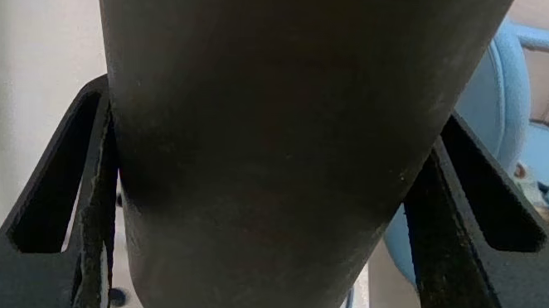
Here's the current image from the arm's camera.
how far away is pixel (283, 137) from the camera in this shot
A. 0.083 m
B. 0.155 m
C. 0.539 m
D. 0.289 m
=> A
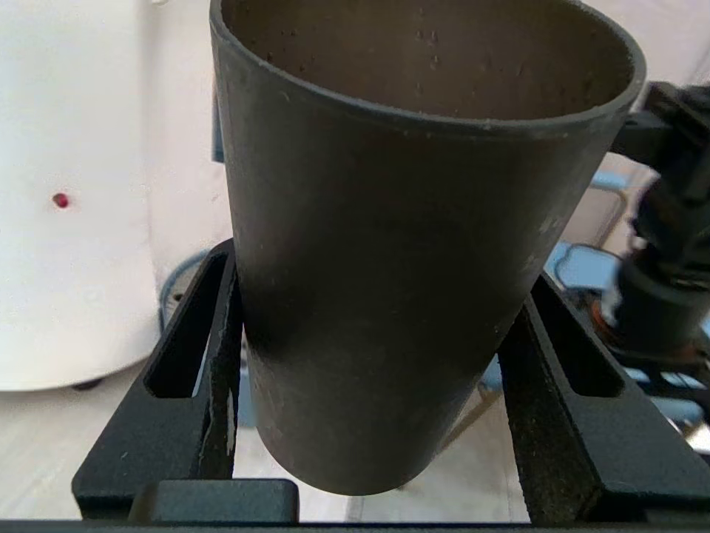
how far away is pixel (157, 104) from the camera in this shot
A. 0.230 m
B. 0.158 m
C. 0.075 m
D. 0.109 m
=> A
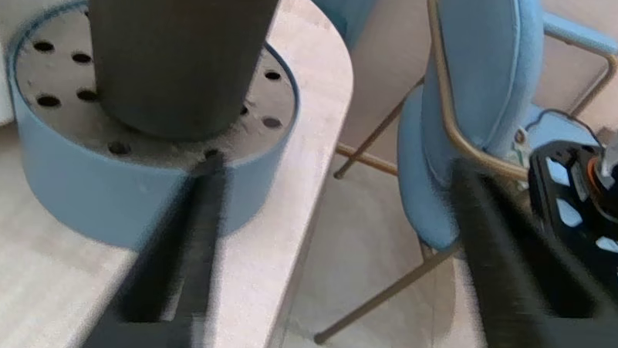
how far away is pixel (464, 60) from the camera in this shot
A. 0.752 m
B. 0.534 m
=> A
